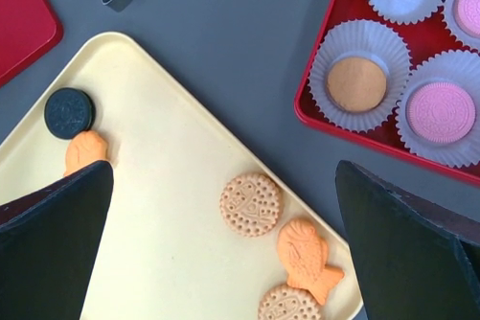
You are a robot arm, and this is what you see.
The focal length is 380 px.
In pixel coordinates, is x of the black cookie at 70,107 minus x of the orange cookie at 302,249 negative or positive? negative
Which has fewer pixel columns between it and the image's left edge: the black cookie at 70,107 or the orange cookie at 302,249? the black cookie
